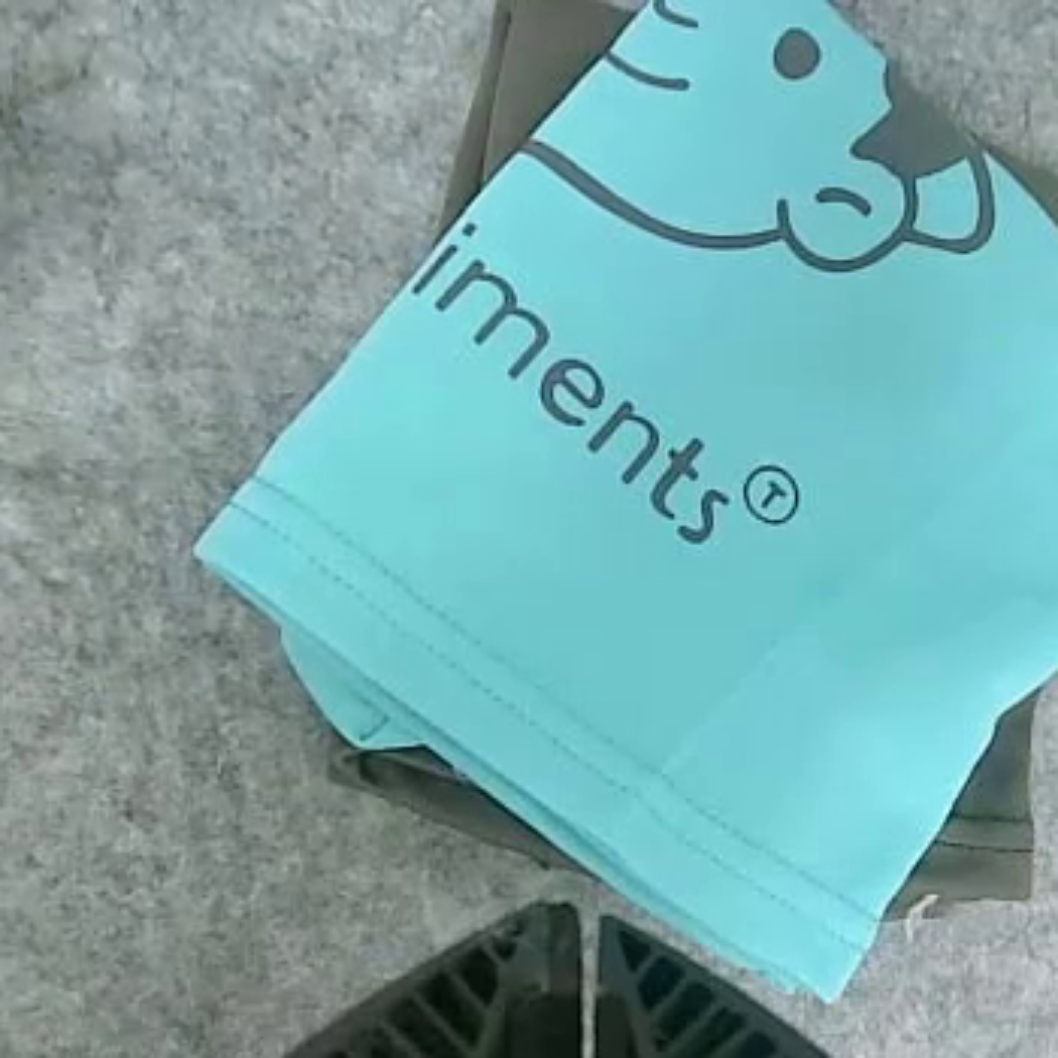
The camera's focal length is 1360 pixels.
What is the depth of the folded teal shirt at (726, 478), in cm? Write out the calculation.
True size: about 13.8 cm
Edge pixels: (436, 252), (1012, 702)
Size in pixels = sqrt((1012 - 436)^2 + (702 - 252)^2) = 731 px
Distance = focal length * true size / size in pixels = 1360 * 13.8 / 731 = 25.7 cm
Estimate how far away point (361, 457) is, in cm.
24.4
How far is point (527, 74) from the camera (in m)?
0.270
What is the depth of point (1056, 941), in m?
0.334
